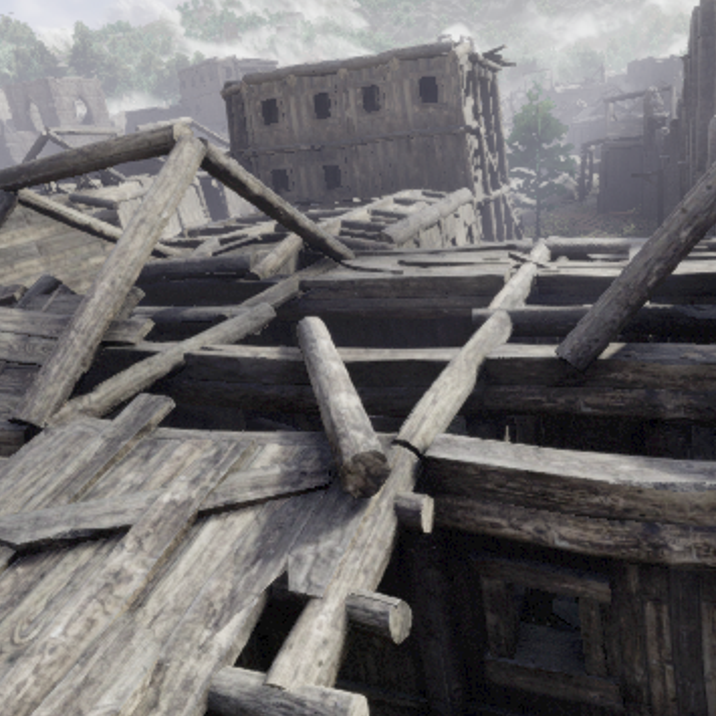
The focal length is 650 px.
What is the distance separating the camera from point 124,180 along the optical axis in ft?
119

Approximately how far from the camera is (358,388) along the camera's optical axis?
29.3 ft

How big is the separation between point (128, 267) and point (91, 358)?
1.36m

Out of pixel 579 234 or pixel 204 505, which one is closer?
pixel 204 505

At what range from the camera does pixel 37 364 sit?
9152 millimetres

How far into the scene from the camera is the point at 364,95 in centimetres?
2557

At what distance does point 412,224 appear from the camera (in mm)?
16893

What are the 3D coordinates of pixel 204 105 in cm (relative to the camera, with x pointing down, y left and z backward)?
(-2666, 1567, -7096)

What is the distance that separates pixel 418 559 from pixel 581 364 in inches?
116

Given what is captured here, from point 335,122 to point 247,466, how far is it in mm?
22252

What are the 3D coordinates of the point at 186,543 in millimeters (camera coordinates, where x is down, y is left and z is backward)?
(1584, 1424, -5771)

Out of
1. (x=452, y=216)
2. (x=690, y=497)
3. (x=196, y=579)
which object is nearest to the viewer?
(x=690, y=497)

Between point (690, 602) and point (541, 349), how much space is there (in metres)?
3.52

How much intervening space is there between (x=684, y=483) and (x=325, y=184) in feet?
78.6

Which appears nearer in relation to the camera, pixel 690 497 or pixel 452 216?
pixel 690 497

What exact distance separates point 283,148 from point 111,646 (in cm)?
2489

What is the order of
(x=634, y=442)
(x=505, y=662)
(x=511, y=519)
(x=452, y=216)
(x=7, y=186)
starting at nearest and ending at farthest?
(x=511, y=519), (x=505, y=662), (x=634, y=442), (x=7, y=186), (x=452, y=216)

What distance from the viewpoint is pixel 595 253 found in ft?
41.7

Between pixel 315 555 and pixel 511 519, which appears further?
pixel 511 519

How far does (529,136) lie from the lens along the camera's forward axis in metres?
39.8

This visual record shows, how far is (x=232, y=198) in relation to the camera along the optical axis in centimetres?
4398

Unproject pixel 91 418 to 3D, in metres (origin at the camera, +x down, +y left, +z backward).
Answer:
(0.72, 3.11, -8.20)

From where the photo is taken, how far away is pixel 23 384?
9102 mm
